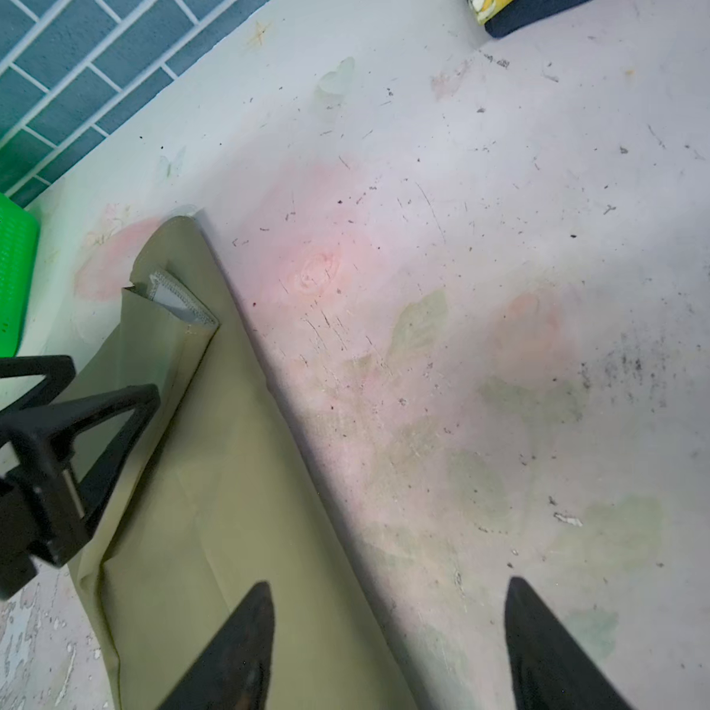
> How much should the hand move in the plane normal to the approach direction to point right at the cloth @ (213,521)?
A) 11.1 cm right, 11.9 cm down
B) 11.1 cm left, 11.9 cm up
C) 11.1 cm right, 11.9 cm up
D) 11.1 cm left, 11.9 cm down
D
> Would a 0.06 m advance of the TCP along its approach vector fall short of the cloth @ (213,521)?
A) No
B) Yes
B
